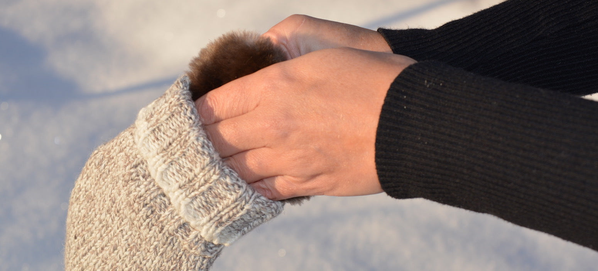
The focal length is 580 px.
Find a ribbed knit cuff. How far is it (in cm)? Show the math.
Pixel: (196, 169)
Endpoints: (149, 105), (243, 233)
Size in the image = √((243 - 149)² + (233 - 105)²) = 159 px
True size ≈ 11.5 cm
Distance = focal length × true size / size in the image = 580 × 11.5 / 159 = 41.9 cm
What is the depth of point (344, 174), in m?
0.429
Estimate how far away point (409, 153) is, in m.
0.389
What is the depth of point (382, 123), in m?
0.390
